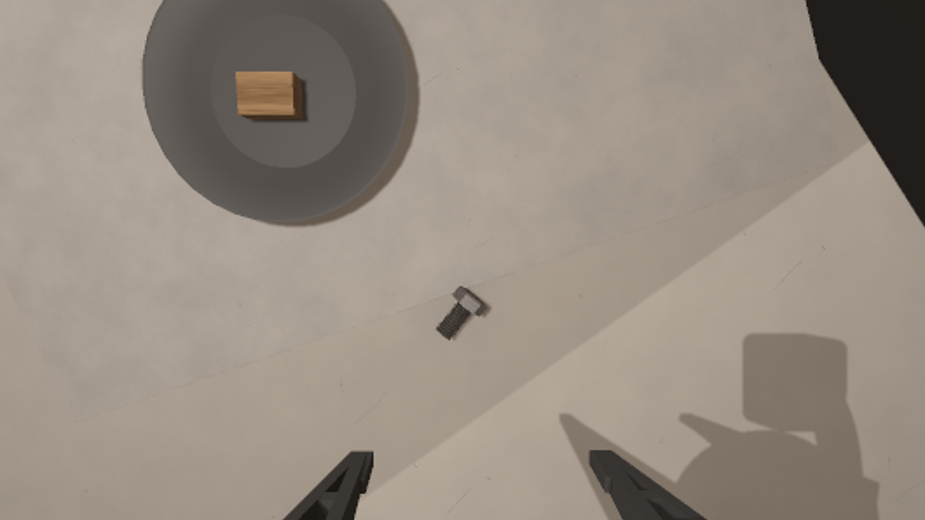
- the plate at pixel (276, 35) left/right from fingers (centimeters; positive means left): +14
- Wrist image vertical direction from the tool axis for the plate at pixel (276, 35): up
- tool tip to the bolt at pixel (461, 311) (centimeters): 27
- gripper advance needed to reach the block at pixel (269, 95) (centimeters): 26
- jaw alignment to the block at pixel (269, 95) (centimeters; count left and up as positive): [+14, +15]
